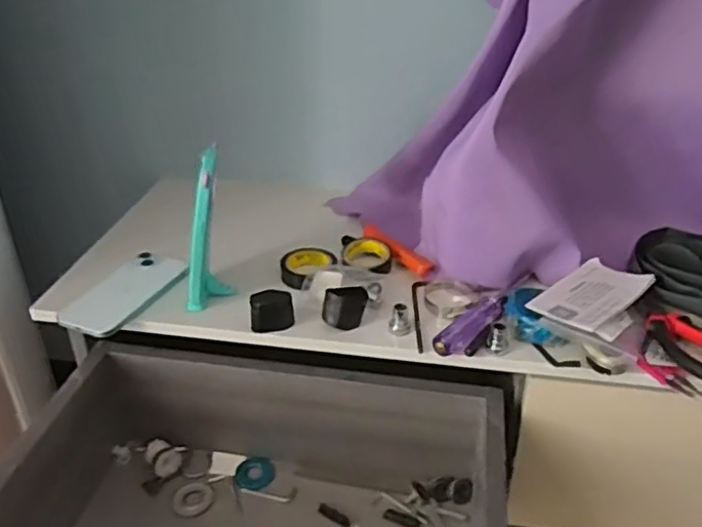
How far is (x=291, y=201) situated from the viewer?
3.061 feet

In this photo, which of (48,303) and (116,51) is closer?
(48,303)

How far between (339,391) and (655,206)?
0.413 metres

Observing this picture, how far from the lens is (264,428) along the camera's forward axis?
74.1cm

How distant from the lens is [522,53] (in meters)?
0.599

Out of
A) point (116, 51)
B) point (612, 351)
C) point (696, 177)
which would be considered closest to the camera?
point (612, 351)

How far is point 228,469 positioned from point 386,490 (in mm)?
182

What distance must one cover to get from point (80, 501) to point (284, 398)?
0.237 meters

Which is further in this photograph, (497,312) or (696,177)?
(696,177)

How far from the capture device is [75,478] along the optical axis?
2.215 feet

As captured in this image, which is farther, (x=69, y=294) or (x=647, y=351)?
(x=69, y=294)

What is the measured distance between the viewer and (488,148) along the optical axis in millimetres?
633

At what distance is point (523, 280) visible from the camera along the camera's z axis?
0.717 m

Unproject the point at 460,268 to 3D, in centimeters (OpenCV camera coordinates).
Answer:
(11.9, 0.5, 71.0)

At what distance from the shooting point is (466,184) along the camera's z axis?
2.173ft

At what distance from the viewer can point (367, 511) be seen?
0.703 meters

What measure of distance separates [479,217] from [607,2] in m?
0.247

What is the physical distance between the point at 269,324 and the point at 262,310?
0.70 inches

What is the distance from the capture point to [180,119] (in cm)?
94.6

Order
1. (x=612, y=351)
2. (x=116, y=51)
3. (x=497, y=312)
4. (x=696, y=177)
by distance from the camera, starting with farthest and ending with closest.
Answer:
1. (x=116, y=51)
2. (x=696, y=177)
3. (x=497, y=312)
4. (x=612, y=351)

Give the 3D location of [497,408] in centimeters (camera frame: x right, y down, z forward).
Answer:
(14.7, 14.5, 65.5)

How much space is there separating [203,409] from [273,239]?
0.247m

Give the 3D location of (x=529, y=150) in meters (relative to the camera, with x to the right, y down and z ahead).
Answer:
(0.178, -0.113, 0.653)
